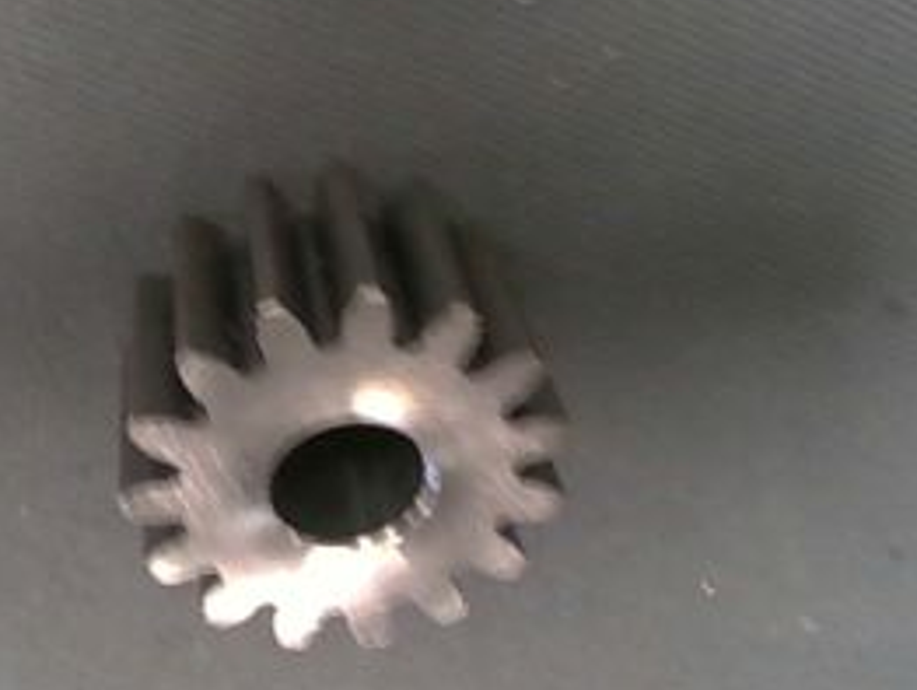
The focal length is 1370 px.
The real width of the small silvery metal spur gear is roughly 3.9 centimeters.
The estimated depth of the small silvery metal spur gear from the camera is 12.2 centimeters.
